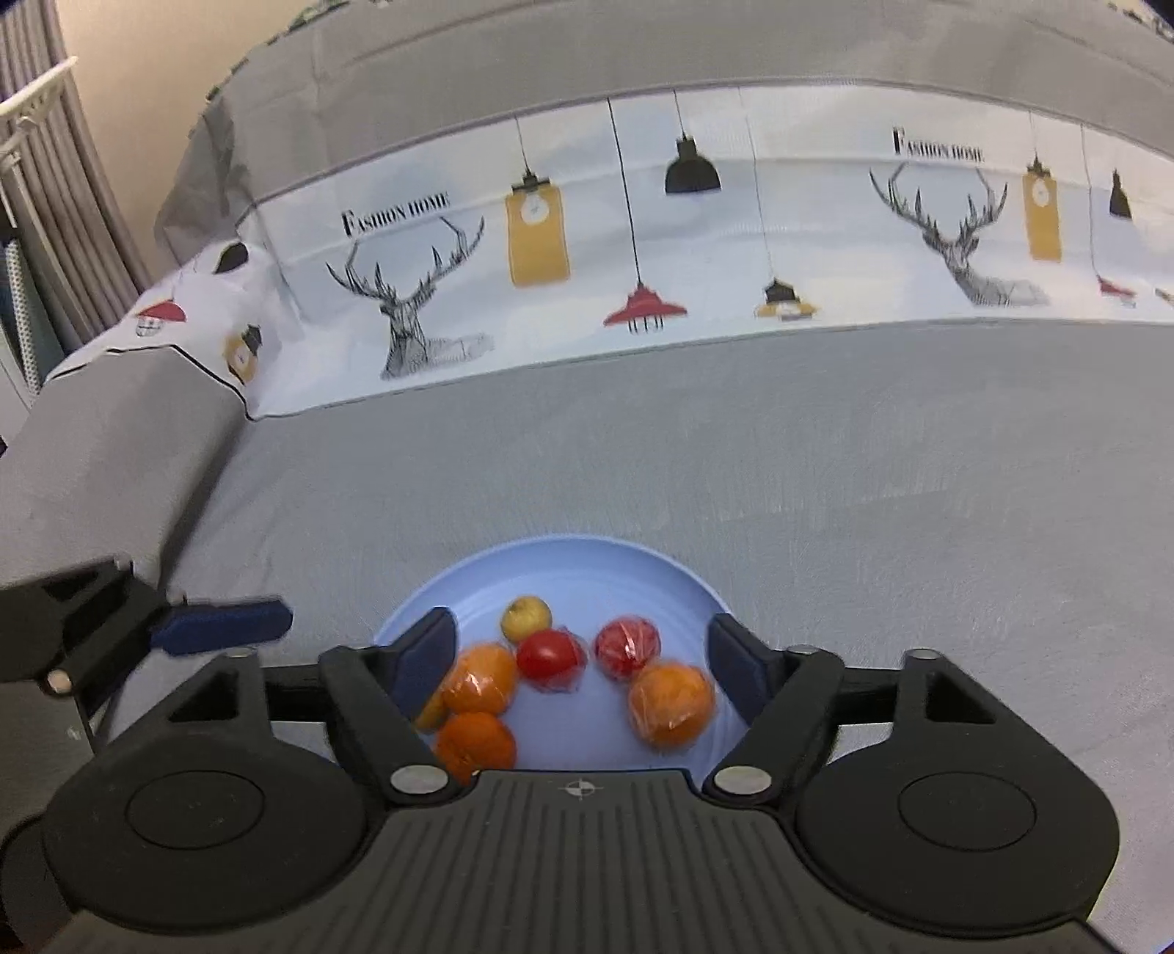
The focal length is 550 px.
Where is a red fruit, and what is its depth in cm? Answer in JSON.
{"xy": [625, 643], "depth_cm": 25.2}
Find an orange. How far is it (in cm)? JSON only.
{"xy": [670, 697], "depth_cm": 22.1}
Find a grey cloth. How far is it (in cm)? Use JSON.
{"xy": [963, 492], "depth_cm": 29.3}
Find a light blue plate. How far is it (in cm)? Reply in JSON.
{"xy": [593, 581], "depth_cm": 30.4}
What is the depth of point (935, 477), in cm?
30.7
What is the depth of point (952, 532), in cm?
27.5
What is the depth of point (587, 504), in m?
0.359
